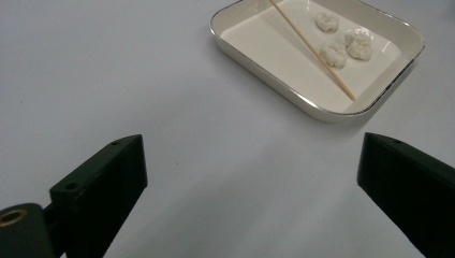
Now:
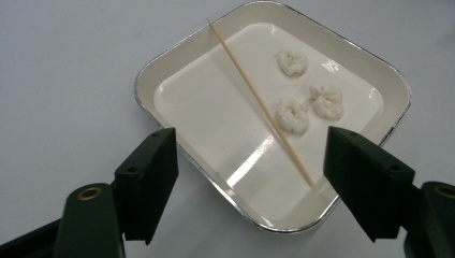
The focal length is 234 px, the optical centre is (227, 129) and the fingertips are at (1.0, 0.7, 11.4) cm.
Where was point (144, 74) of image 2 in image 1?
[216, 18]
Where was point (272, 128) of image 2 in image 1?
[317, 62]
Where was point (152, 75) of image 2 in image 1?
[222, 21]
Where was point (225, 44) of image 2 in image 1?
[277, 6]
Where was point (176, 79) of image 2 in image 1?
[237, 28]
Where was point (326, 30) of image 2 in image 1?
[353, 0]
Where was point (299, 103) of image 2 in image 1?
[339, 45]
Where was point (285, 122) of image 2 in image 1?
[330, 55]
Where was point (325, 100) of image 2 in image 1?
[358, 44]
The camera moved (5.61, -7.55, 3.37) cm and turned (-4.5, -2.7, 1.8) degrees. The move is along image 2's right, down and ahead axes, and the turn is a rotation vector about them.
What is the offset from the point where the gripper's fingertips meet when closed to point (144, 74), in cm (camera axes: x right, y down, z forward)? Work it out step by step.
In image 1: (216, 18)
Lens distortion: small
Without the rotation = (216, 18) rotated by (4.5, 2.7, -1.8) degrees = (223, -5)
Shift in x = 223 − 144 = 79 px
Pixels from centre = 223 − 227 = -4 px
Depth = (focal length × move right − pixels from centre × move ahead) ÷ shift = (234 × 5.61 − (-4) × 3.37) ÷ 79 = (1312.74 − (-13.48)) ÷ 79 = 1326.22 ÷ 79 = 16.8 cm
Right of the camera = (x − centre x) × depth ÷ focal length = (144 − 227) × 16.8 ÷ 234 = -6.0 cm
Down from the camera = (y − centre y) × depth ÷ focal length = (74 − 129) × 16.8 ÷ 234 = -3.9 cm
From the fingertips = (right, down, depth) − fingertips = (-6.0, -3.9, 16.8) − (1.0, 0.7, 11.4) = (-7.0, -4.6, 5.4) cm
If I closed now, would that point be between the fingertips? no
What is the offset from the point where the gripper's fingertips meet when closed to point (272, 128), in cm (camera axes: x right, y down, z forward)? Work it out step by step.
In image 1: (317, 62)
Lens distortion: small
Without the rotation = (317, 62) rotated by (4.5, 2.7, -1.8) degrees = (330, 37)
Shift in y = 37 − 128 = -91 px
Pixels from centre = 37 − 129 = -92 px
Depth = (focal length × move down − pixels from centre × move ahead) ÷ shift = (234 × (-7.55) − (-92) × 3.37) ÷ (-91) = (-1766.7 − (-310.04)) ÷ (-91) = -1456.66 ÷ (-91) = 16.0 cm
Right of the camera = (x − centre x) × depth ÷ focal length = (272 − 227) × 16.0 ÷ 234 = 3.1 cm
Down from the camera = (y − centre y) × depth ÷ focal length = (128 − 129) × 16.0 ÷ 234 = -0.1 cm
From the fingertips = (right, down, depth) − fingertips = (3.1, -0.1, 16.0) − (1.0, 0.7, 11.4) = (2.1, -0.8, 4.6) cm
If I closed now, would that point be between the fingertips? no
